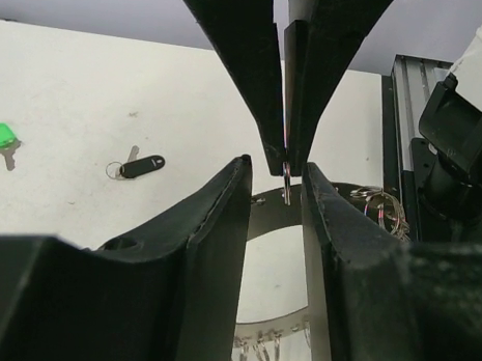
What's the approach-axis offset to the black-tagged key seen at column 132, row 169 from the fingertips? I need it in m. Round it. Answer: 0.15 metres
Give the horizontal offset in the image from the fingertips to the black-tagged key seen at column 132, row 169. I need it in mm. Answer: Left: 166 millimetres
